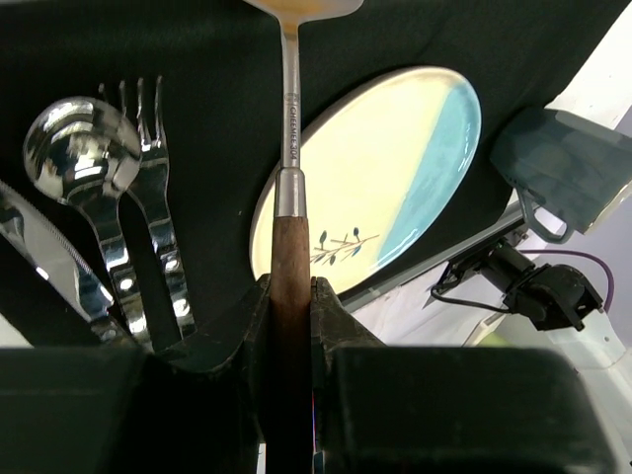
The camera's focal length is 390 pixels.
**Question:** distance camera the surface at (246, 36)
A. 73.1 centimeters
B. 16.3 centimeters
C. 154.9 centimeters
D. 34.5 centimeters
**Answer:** B

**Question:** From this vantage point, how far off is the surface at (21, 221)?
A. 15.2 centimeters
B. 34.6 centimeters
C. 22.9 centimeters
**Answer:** A

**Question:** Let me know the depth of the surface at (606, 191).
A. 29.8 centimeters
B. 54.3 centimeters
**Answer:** A

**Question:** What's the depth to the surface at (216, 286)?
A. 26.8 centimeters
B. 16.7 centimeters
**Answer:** A

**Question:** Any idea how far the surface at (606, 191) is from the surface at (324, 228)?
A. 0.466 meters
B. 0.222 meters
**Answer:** B

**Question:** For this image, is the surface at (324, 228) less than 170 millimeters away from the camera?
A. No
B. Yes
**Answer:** A

